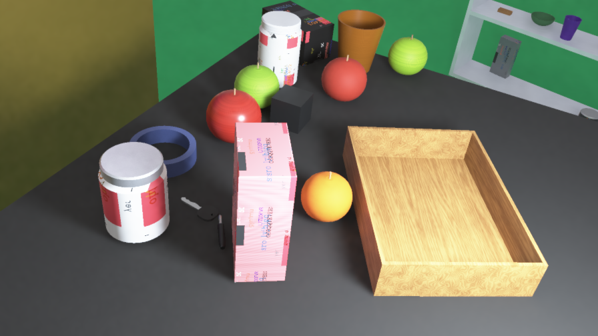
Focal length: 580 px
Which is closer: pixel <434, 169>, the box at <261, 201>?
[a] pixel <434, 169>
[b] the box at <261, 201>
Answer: [b] the box at <261, 201>
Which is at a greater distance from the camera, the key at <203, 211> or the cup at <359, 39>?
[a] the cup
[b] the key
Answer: [a] the cup
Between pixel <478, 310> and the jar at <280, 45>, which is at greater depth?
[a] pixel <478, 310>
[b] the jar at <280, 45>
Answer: [b] the jar at <280, 45>
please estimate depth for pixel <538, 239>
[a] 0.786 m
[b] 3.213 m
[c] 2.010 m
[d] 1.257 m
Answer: [a] 0.786 m
